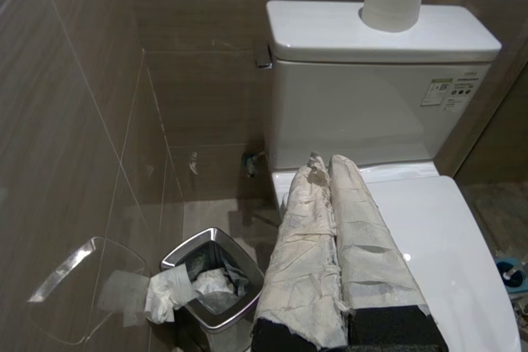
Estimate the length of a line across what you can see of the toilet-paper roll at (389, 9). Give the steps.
Real size ~ 10.2 cm
Opposite edges: (362, 9), (419, 9)
Size in pixels = 419 - 362 = 57 px
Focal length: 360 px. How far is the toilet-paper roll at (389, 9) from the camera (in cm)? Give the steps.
Depth = focal length * real size / size in pixels = 360 * 10.2 / 57 = 64.4 cm
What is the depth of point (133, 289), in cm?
65.3
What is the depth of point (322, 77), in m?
0.634
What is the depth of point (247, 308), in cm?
76.0
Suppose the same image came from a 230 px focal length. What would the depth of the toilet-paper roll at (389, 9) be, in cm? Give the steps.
Depth = focal length * real size / size in pixels = 230 * 10.2 / 57 = 41.2 cm
